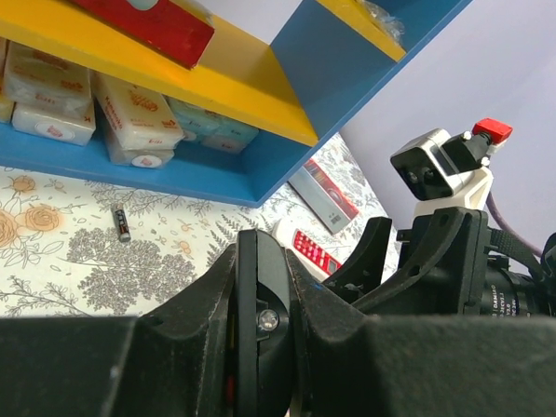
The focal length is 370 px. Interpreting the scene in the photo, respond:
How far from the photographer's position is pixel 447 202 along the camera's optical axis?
0.770ft

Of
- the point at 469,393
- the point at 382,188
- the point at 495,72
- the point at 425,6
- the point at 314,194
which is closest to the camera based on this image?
the point at 469,393

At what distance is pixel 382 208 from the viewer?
83.6cm

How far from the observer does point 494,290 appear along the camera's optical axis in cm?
21.5

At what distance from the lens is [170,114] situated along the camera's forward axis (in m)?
0.416

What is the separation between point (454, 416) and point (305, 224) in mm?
562

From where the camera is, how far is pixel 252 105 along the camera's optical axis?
15.37 inches

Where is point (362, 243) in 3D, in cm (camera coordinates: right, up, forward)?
(6.1, -2.5, 26.7)

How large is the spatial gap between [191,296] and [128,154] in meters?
0.335

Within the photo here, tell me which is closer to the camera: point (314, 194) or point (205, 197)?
point (205, 197)

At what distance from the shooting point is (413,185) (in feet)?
0.845

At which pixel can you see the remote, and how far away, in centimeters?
(316,253), 52.9 centimeters

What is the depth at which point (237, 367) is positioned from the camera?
8.0 centimetres

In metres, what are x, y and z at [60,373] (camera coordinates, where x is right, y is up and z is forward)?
(-0.019, -0.014, 0.030)

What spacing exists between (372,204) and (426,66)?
34.7cm

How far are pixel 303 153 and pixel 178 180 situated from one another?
159 millimetres

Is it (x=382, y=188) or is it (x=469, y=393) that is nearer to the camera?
(x=469, y=393)

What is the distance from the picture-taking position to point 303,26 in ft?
1.624
